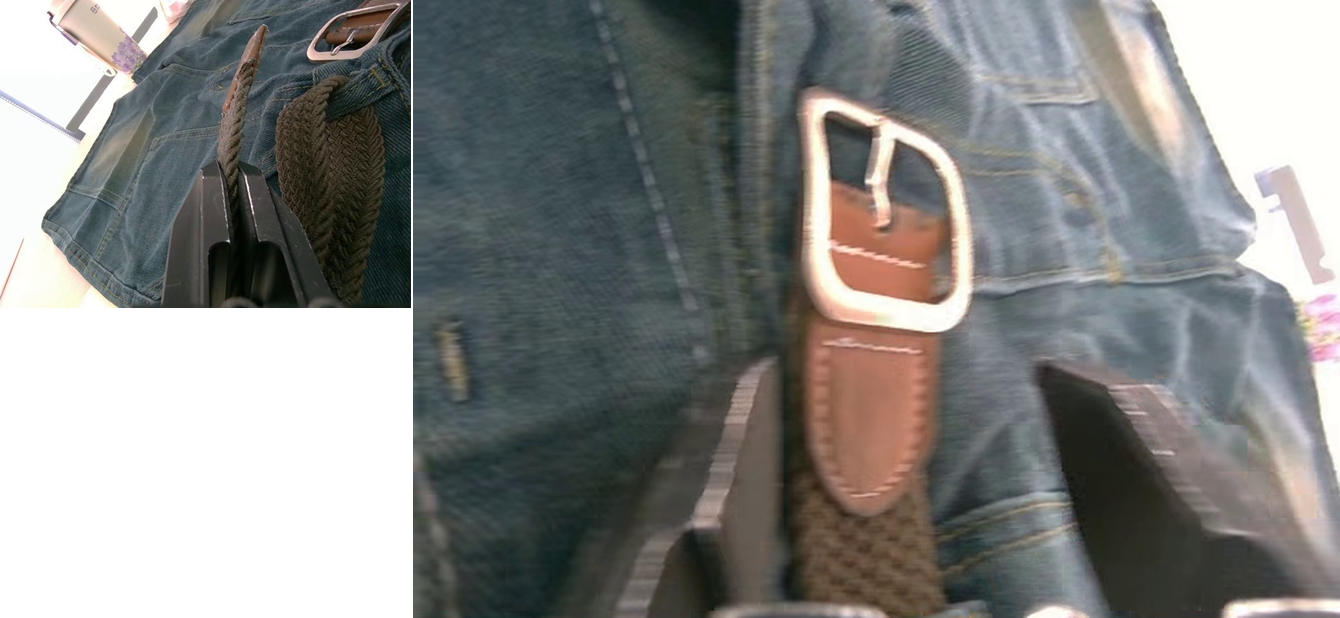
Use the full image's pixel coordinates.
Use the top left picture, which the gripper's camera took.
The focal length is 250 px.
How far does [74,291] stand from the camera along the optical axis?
0.240 meters

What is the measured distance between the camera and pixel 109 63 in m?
0.481

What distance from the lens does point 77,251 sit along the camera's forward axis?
0.268 m

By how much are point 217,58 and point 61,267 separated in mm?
299

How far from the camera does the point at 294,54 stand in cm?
19.1

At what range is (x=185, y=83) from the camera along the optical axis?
1.000 ft

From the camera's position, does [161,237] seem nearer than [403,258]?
No

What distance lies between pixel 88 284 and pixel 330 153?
0.238 metres

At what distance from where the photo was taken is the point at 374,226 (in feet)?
0.301

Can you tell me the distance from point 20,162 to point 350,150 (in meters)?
0.762

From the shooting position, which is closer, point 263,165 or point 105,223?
point 263,165

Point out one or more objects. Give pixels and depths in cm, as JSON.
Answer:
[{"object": "braided belt", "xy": [331, 154], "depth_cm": 10.9}]

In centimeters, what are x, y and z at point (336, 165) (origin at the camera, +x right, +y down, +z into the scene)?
(5.5, 0.6, 10.6)

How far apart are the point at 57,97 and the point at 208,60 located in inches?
22.66

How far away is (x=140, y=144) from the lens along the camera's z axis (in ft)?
1.021

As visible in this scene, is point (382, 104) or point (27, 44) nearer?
point (382, 104)

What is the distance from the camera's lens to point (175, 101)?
30.2 centimetres

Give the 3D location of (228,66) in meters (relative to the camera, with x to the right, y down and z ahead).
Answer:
(0.023, -0.088, 0.254)
